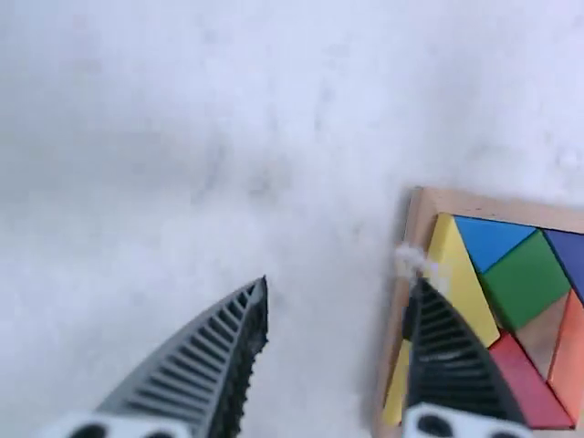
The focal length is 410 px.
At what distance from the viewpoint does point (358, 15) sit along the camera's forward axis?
17.0cm

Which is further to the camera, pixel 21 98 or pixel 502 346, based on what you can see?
pixel 502 346

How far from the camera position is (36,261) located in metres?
0.162

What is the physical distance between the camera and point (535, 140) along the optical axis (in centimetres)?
19.3

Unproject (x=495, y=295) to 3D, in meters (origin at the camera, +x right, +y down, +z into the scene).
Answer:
(0.094, 0.034, 0.191)

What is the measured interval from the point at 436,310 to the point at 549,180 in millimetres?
129

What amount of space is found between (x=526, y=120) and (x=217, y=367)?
178 mm

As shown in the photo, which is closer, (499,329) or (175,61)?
(175,61)

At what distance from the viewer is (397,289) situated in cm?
19.0

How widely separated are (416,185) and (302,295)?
7.1 cm

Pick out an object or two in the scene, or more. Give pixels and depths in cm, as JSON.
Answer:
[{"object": "tabletop", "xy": [182, 138], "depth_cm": 16.5}]

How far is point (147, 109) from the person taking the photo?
6.35 inches

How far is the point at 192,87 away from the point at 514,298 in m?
0.171

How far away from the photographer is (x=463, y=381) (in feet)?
0.288

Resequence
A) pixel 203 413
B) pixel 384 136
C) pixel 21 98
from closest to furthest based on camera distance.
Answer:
1. pixel 203 413
2. pixel 21 98
3. pixel 384 136

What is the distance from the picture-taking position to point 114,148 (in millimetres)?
161

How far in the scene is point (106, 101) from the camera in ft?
0.519

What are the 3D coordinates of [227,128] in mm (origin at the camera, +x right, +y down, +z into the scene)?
(-26, -38, 168)
